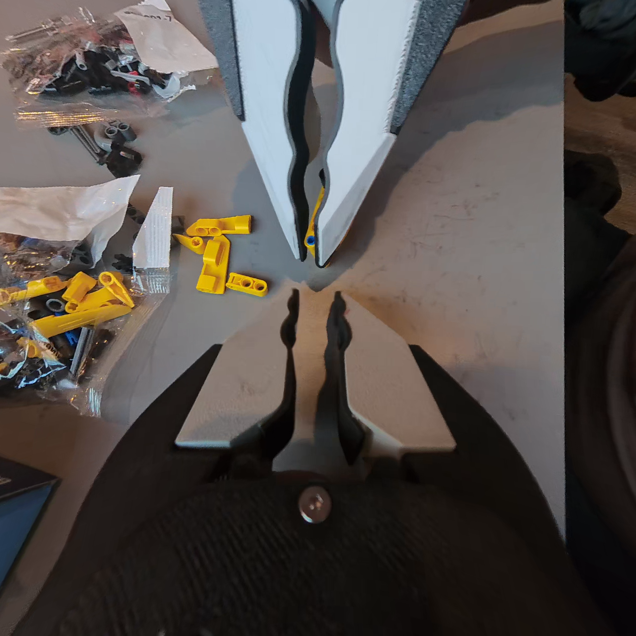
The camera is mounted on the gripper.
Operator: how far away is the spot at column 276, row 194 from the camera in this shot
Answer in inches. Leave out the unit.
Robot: 4.8
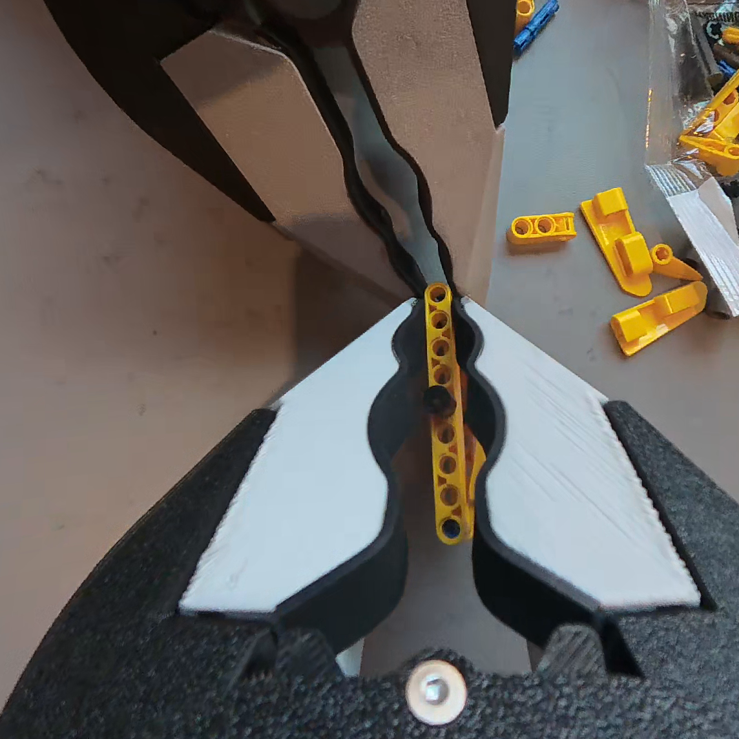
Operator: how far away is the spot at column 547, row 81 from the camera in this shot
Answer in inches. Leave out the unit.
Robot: 7.1
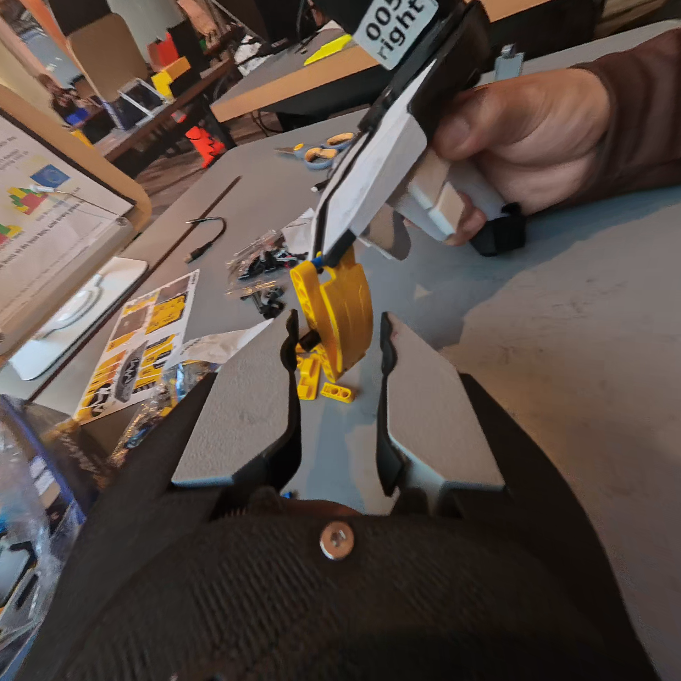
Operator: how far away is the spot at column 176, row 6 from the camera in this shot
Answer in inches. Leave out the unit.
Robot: 188.1
